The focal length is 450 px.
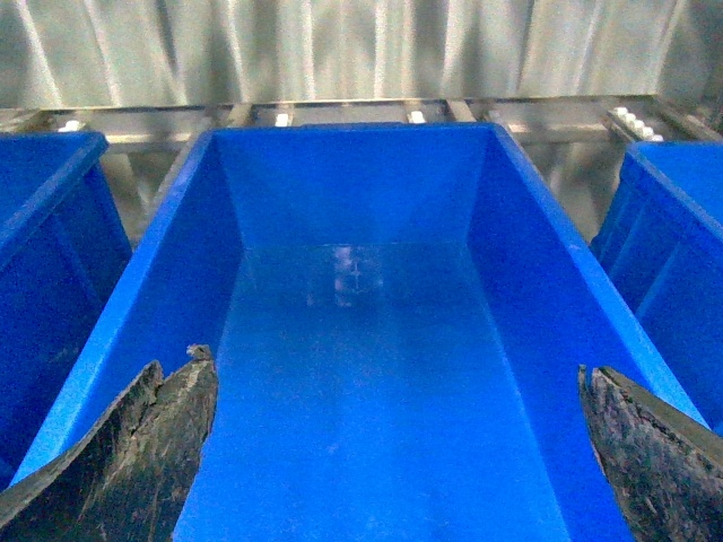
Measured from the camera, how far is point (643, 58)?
1086 millimetres

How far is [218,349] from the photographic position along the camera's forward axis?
495 mm

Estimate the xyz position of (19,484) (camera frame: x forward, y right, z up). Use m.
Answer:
(0.065, -0.050, -0.030)

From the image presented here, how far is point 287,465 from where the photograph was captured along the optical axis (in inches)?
15.44

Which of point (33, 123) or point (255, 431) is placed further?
point (33, 123)

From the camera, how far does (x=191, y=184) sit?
0.44 metres

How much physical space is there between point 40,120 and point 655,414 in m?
1.32

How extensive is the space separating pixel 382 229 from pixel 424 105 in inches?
23.11

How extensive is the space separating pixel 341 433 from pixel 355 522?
81 millimetres

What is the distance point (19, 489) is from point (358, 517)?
1.117 ft

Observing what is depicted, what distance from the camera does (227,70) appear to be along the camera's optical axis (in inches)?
42.83

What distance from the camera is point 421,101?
43.78 inches

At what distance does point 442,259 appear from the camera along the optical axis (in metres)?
0.64

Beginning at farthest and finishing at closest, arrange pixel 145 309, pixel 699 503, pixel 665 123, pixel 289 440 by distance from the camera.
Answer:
pixel 665 123
pixel 289 440
pixel 145 309
pixel 699 503

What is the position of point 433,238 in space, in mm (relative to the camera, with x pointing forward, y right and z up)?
(649, 103, 54)

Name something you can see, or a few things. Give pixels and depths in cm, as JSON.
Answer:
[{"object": "box floor", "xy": [363, 374], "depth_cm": 47.3}]

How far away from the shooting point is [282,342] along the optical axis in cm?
51.1
